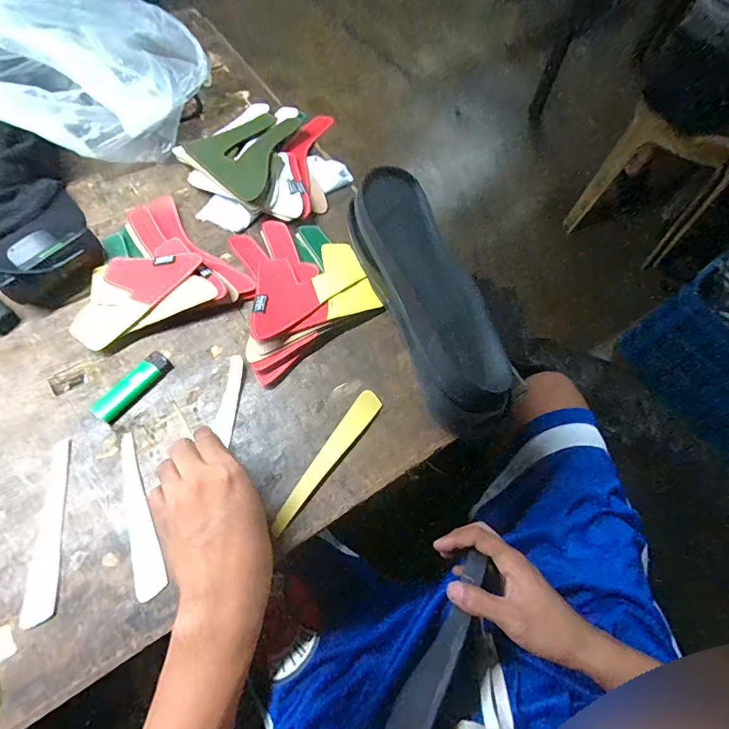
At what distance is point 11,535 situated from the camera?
1.168 feet

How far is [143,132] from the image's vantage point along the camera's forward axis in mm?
508

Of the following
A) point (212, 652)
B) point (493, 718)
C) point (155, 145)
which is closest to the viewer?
point (212, 652)

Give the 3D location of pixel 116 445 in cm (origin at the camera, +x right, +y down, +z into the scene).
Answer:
(-23.3, 7.6, 39.3)

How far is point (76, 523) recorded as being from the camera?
36.2 cm

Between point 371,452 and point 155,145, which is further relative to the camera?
point 155,145

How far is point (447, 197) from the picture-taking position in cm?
154.9

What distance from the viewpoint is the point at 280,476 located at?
386 millimetres

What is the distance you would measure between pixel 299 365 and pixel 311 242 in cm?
15.7

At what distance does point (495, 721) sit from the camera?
37.6 centimetres

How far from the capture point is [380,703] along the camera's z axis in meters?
0.424

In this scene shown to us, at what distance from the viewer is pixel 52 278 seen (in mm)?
435

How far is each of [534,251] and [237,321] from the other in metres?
1.242

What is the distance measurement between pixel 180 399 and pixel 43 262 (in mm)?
205

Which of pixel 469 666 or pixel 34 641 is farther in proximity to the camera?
pixel 469 666

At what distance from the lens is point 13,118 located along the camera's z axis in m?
0.478

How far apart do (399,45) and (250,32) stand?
2.644 ft

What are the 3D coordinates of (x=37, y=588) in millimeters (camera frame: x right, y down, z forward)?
(-265, 182, 340)

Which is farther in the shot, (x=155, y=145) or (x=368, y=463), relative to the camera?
(x=155, y=145)

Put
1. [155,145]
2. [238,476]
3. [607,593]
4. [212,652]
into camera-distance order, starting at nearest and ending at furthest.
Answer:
[212,652], [238,476], [607,593], [155,145]

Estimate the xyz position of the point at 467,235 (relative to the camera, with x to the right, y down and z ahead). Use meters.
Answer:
(0.391, -0.489, 1.594)

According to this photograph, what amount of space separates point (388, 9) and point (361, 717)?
90.27 inches

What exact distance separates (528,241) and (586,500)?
1121 mm
